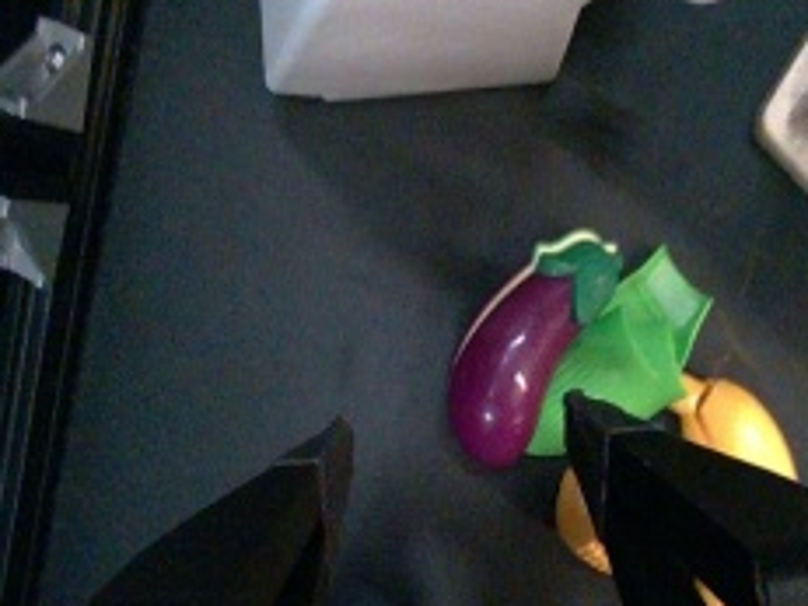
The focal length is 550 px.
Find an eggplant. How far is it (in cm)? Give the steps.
Pixel: (501, 369)
Endpoints: (481, 316), (557, 358)
Size in pixels = √((557 - 481)² + (358 - 316)²) = 87 px
True size ≈ 2.8 cm
Distance from the camera = focal length × true size / size in pixels = 550 × 2.8 / 87 = 17.7 cm
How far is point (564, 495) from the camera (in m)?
0.203
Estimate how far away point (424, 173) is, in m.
0.210
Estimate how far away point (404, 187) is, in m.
0.211
